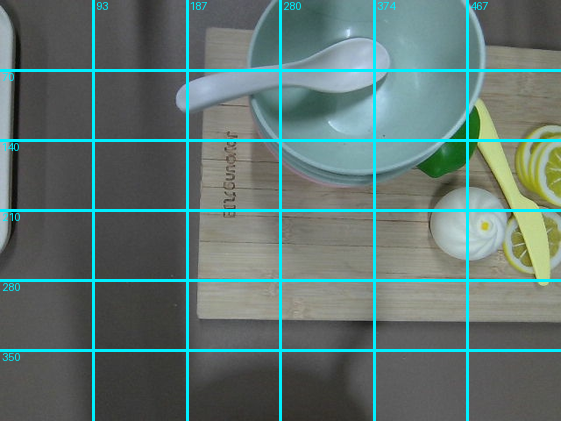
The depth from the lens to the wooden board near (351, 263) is 35.1 cm.
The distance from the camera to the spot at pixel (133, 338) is 34.2 cm.
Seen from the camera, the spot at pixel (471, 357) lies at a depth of 36.3 cm.
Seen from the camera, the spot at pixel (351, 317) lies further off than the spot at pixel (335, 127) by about 5.8 cm.
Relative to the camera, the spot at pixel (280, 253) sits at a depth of 34.6 cm.
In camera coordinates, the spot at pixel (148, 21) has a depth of 34.1 cm.
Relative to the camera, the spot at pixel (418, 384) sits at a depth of 36.0 cm.
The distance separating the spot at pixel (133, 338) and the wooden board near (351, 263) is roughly 19.5 cm.
